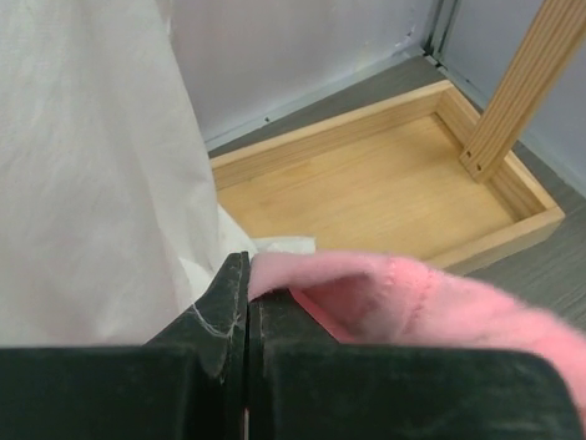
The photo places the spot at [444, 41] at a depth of 79.5 cm.
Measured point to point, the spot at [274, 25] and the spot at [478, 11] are 31.5 cm apart.
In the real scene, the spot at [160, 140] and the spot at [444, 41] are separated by 57.8 cm, point to point.
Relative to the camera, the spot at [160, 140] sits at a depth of 39.3 cm.
